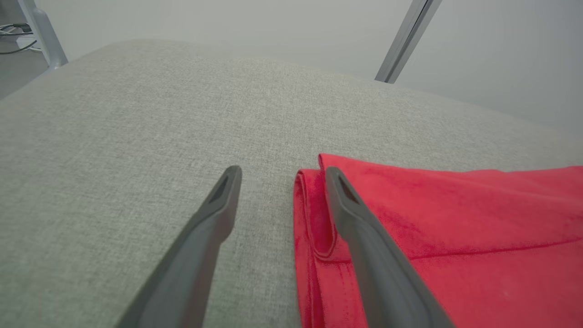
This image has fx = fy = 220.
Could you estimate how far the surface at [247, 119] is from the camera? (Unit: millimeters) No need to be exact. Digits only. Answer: 197
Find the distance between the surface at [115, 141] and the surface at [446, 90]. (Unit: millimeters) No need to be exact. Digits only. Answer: 759
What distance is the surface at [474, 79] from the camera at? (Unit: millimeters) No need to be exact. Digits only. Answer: 592
